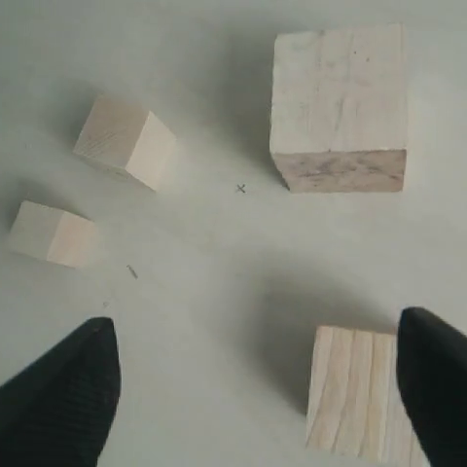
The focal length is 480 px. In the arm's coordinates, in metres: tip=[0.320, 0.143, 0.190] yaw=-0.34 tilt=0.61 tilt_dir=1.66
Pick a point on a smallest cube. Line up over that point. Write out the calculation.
Smallest cube: at (49, 233)
Spot straight below the gripper: (323, 330)
Error right in the image: about -0.201 m
Error up in the image: about 0.061 m
Image right, in the arm's axes = (cos(yaw), sin(yaw)) = (cos(-0.34), sin(-0.34)) = (0.943, -0.333)
Image up, in the arm's axes = (-sin(yaw), cos(yaw)) = (0.333, 0.943)
Move = error right * image right + error up * image up = -0.201 * (0.943, -0.333) + 0.061 * (0.333, 0.943) = (-0.169, 0.124) m
New position = tip + move = (0.320, 0.143) + (-0.169, 0.124) = (0.151, 0.267) m
Distance to move = sqrt((-0.169)^2 + 0.124^2) = 0.210 m
Already lined up (within 0.02 m)? 0.210 >= 0.02, so no
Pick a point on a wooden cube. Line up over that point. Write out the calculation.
Wooden cube: at (339, 116)
Spot straight below the gripper: (323, 330)
Error right in the image: about 0.011 m
Error up in the image: about 0.118 m
Image right, in the arm's axes = (cos(yaw), sin(yaw)) = (cos(-0.34), sin(-0.34)) = (0.943, -0.333)
Image up, in the arm's axes = (-sin(yaw), cos(yaw)) = (0.333, 0.943)
Move = error right * image right + error up * image up = 0.011 * (0.943, -0.333) + 0.118 * (0.333, 0.943) = (0.050, 0.108) m
New position = tip + move = (0.320, 0.143) + (0.050, 0.108) = (0.370, 0.251) m
Distance to move = sqrt(0.050^2 + 0.108^2) = 0.119 m
Already lined up (within 0.02 m)? 0.119 >= 0.02, so no
